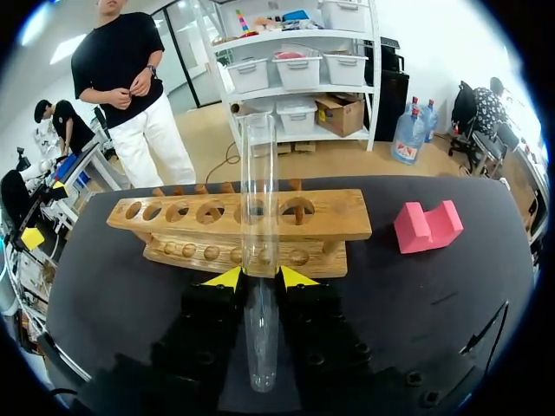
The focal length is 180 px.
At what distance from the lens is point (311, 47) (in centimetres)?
112.1

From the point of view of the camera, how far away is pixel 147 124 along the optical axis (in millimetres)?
750

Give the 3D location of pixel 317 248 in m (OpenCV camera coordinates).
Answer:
(0.048, 0.044, 0.164)

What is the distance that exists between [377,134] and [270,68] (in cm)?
110.7

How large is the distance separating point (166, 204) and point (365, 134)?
1.56 meters

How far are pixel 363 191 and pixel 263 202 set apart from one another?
16.3 cm

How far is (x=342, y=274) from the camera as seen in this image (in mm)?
150

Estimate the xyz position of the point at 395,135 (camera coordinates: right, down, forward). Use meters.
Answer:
(1.085, -0.560, 1.196)

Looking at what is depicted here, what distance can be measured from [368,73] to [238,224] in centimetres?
159.3

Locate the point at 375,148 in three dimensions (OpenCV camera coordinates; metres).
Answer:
(0.976, -0.475, 1.379)

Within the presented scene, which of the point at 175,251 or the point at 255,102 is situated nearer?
the point at 175,251

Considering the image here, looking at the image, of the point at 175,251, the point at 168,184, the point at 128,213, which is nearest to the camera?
the point at 128,213

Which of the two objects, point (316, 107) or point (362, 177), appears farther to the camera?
point (316, 107)

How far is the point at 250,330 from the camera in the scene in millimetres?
91

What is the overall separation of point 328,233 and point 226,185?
9.4 cm

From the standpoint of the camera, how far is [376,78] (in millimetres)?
886

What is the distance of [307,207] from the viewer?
0.12 meters

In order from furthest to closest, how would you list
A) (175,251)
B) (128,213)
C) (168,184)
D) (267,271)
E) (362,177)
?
(168,184) → (362,177) → (175,251) → (128,213) → (267,271)

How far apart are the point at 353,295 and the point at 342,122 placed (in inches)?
52.14

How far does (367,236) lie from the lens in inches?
3.68

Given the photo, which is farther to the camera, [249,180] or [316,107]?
[316,107]

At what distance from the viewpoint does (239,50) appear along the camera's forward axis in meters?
1.21

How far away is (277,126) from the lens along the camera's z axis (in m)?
1.45
